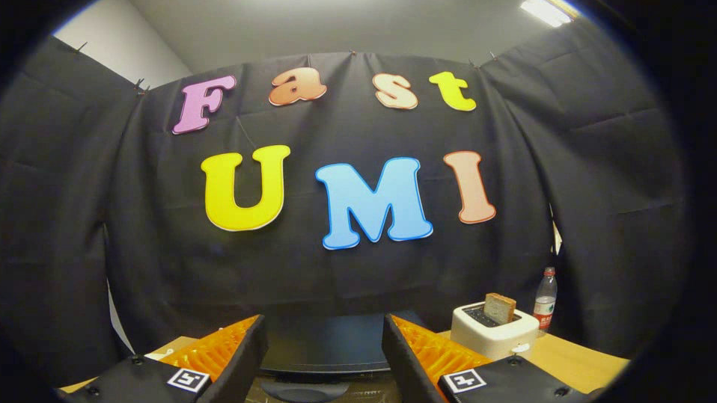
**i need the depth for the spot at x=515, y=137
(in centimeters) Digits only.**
86.1

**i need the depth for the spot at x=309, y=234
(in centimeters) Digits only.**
73.4

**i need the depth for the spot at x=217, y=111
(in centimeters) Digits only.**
82.9

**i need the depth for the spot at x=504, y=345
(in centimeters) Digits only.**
28.2

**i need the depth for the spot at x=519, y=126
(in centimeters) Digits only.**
85.6

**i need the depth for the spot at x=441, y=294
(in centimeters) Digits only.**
73.1

